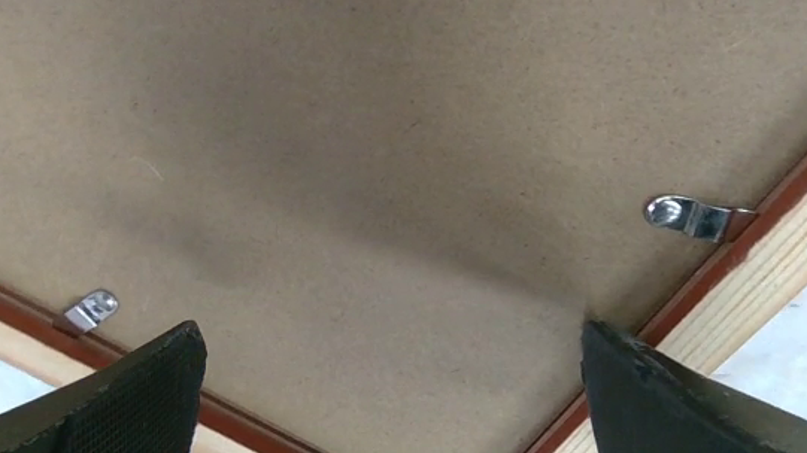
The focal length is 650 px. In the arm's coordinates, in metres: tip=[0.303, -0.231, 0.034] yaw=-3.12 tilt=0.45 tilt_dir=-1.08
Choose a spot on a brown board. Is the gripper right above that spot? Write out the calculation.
Brown board: at (321, 118)
Where the gripper would land: (407, 308)
Offset right in the image ~ -0.020 m
Offset up in the image ~ 0.046 m
Image right, in the arm's axes = (cos(yaw), sin(yaw)) = (cos(-3.12), sin(-3.12)) = (-1.000, -0.022)
Image up, in the arm's axes = (-sin(yaw), cos(yaw)) = (0.022, -1.000)
Move = offset right * image right + offset up * image up = -0.020 * (-1.000, -0.022) + 0.046 * (0.022, -1.000) = (0.021, -0.046) m
New position = tip + move = (0.303, -0.231) + (0.021, -0.046) = (0.324, -0.277) m
Length of the move = sqrt(0.021**2 + (-0.046)**2) = 0.051 m
Lined up (within 0.02 m)? 0.051 >= 0.02, so no
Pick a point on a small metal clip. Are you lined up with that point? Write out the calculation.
Small metal clip: at (676, 212)
Where the gripper would land: (407, 308)
Offset right in the image ~ 0.059 m
Offset up in the image ~ 0.031 m
Image right, in the arm's axes = (cos(yaw), sin(yaw)) = (cos(-3.12), sin(-3.12)) = (-1.000, -0.022)
Image up, in the arm's axes = (-sin(yaw), cos(yaw)) = (0.022, -1.000)
Move = offset right * image right + offset up * image up = 0.059 * (-1.000, -0.022) + 0.031 * (0.022, -1.000) = (-0.058, -0.032) m
New position = tip + move = (0.303, -0.231) + (-0.058, -0.032) = (0.245, -0.263) m
Length of the move = sqrt((-0.058)**2 + (-0.032)**2) = 0.066 m
Lined up (within 0.02 m)? 0.066 >= 0.02, so no
